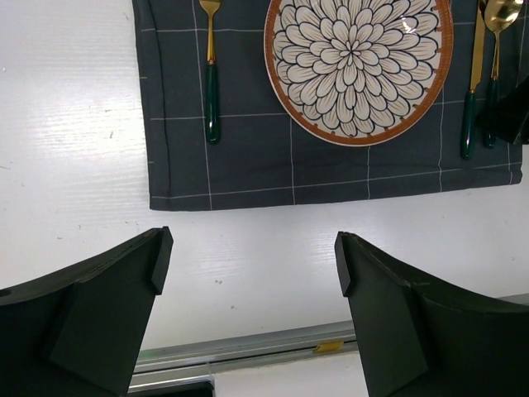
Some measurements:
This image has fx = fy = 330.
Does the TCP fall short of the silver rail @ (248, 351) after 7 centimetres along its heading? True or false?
false
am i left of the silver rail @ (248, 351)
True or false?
false
